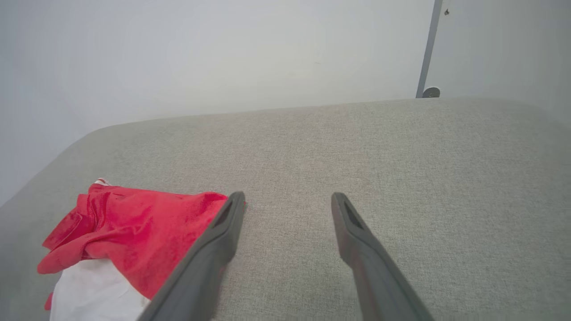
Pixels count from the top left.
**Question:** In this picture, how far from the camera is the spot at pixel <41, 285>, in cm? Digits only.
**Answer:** 28

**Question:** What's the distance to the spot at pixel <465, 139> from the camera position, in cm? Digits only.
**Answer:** 30

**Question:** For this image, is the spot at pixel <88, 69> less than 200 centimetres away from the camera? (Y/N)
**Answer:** Y

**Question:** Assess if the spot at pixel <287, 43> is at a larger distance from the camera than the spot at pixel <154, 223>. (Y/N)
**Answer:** Y

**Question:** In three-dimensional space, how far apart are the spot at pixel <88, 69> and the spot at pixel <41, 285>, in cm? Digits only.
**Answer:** 72

